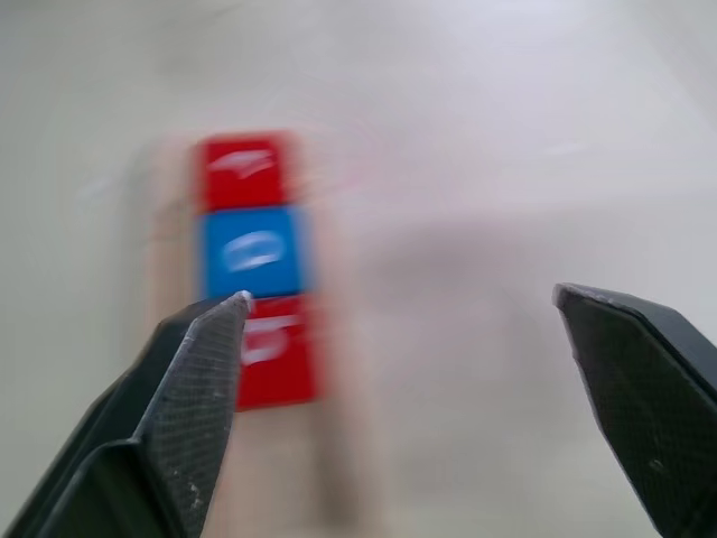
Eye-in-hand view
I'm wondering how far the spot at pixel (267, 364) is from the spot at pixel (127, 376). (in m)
0.061
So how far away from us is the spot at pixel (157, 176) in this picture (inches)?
6.0
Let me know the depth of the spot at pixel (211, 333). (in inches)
3.1
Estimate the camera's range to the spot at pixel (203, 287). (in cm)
13.3
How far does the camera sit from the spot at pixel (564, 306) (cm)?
9.7
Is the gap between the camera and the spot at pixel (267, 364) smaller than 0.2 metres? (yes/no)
yes
